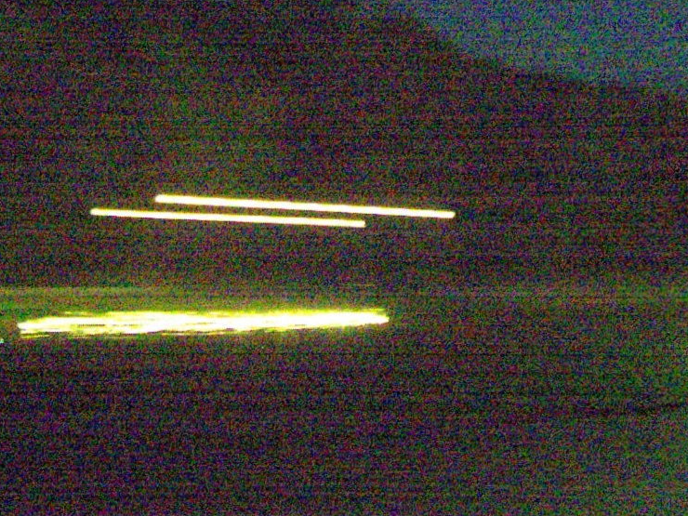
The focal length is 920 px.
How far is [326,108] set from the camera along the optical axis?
130 feet

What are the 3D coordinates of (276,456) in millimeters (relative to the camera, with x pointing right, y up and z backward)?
(-253, -694, -3331)

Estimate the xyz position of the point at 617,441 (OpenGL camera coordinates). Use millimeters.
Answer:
(1251, -818, -4448)

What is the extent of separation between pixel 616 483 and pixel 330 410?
1570 mm

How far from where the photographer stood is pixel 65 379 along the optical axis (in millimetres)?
3194

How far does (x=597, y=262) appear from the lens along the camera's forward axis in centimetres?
1122

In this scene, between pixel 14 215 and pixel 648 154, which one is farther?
pixel 648 154

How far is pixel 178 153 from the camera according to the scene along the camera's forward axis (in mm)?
30424

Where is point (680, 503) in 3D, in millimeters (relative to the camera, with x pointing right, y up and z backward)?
(1607, -1147, -4683)

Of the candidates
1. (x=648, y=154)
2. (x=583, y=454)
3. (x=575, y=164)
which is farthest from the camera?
(x=648, y=154)

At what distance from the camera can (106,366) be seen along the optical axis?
11.8 ft

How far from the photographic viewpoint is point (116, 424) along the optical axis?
3122mm

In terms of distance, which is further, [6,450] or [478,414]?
[478,414]

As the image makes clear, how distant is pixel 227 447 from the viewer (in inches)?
132

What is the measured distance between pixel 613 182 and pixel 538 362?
140ft

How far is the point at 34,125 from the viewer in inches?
1048

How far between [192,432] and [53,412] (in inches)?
21.3

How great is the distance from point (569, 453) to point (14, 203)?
22963mm

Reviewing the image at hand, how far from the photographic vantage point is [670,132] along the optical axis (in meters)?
67.1

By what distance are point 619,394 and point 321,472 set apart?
6.37 feet

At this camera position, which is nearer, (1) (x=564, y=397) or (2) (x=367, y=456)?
(2) (x=367, y=456)

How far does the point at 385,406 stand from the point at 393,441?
0.29 metres

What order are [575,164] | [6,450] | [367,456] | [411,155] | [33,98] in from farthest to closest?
[575,164], [411,155], [33,98], [367,456], [6,450]
